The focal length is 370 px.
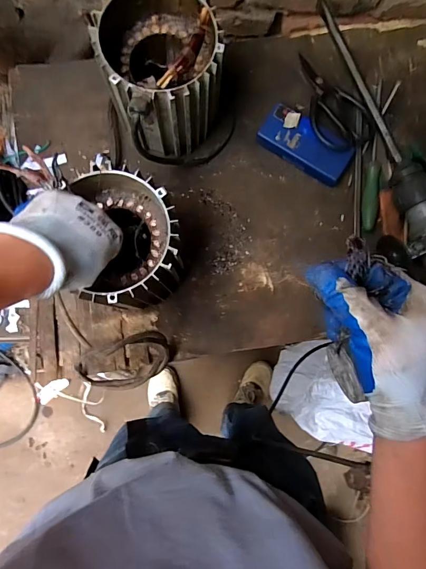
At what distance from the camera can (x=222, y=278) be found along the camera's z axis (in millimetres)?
532

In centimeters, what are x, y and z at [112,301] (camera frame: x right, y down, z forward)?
(-10.1, 1.7, 37.2)

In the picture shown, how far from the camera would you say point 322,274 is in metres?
0.287

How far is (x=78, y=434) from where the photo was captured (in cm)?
123.8

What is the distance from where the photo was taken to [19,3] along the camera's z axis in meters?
0.614

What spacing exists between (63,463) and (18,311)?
3.008 feet

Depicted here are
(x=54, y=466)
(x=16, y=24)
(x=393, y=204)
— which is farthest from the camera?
(x=54, y=466)

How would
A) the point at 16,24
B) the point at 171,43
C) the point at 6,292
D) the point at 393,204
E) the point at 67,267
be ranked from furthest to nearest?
1. the point at 16,24
2. the point at 393,204
3. the point at 171,43
4. the point at 67,267
5. the point at 6,292

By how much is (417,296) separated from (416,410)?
8.3 centimetres

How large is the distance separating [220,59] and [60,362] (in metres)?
0.425

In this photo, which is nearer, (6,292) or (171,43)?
(6,292)

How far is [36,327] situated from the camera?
1.635 ft

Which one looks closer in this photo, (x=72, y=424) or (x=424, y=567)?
(x=424, y=567)

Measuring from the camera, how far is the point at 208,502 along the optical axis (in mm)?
348

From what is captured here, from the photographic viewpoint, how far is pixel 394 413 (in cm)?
27.9

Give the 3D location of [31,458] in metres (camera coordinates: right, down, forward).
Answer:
(-0.599, 0.574, 1.222)

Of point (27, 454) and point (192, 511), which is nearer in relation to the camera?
point (192, 511)

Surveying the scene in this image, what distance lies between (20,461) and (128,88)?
1.269 metres

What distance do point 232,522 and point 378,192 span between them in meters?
0.452

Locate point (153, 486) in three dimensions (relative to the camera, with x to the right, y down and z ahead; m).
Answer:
(-0.055, 0.187, 0.343)

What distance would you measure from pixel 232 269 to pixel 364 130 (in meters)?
0.273

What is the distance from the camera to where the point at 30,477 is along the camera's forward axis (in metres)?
1.206

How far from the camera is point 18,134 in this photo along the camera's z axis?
0.522 m
